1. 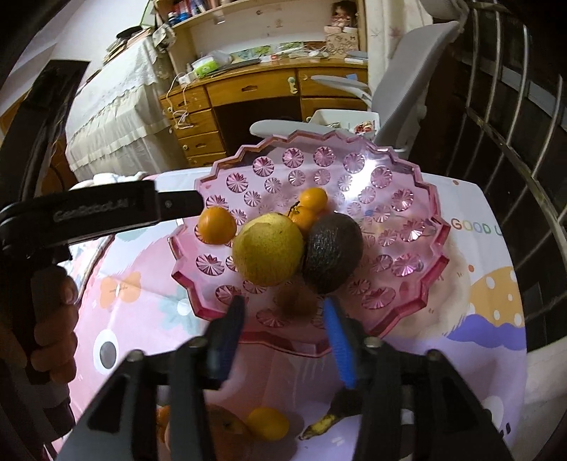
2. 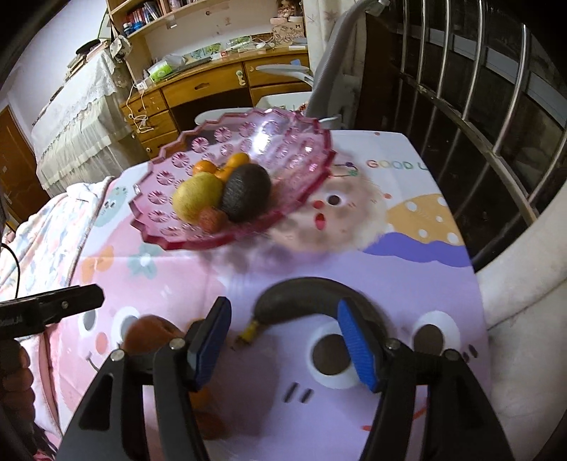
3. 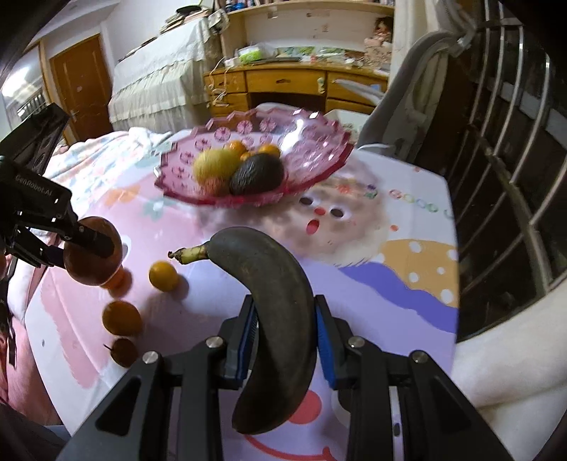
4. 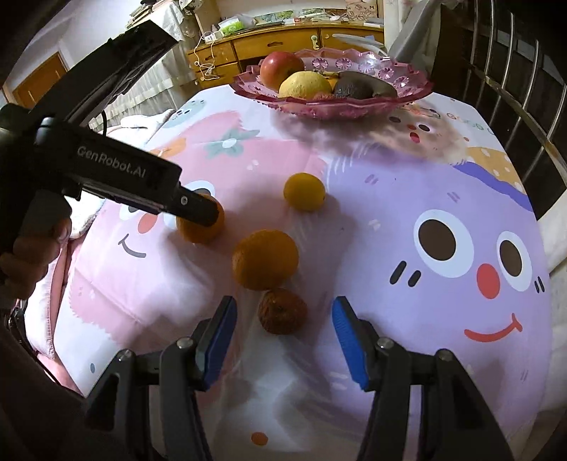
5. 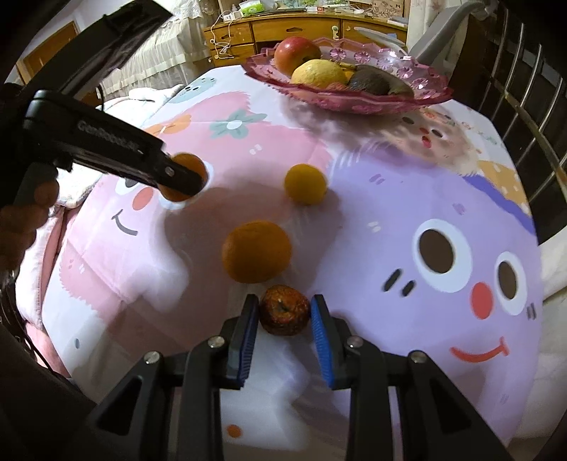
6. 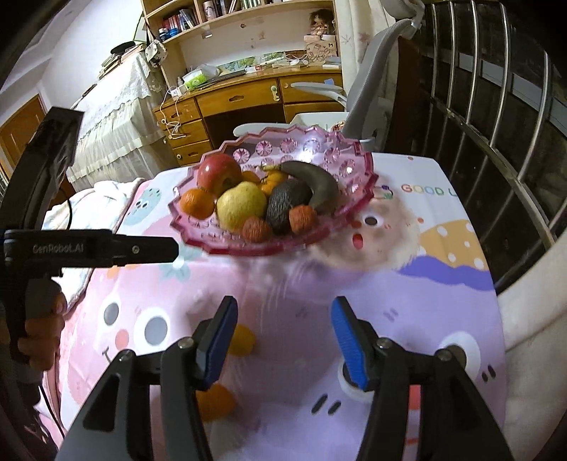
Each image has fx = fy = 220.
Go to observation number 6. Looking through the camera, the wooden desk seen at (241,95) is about 37.0 inches away.
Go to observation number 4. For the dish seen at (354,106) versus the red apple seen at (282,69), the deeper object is the red apple.
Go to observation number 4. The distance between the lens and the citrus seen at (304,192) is 6.5 inches.
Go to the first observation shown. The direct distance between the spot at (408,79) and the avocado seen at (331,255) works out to 15.7 inches.
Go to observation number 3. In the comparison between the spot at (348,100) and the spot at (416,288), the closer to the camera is the spot at (416,288).
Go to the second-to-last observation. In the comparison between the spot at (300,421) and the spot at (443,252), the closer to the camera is the spot at (300,421).
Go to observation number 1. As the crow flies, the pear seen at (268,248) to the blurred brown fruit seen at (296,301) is 2.1 inches.
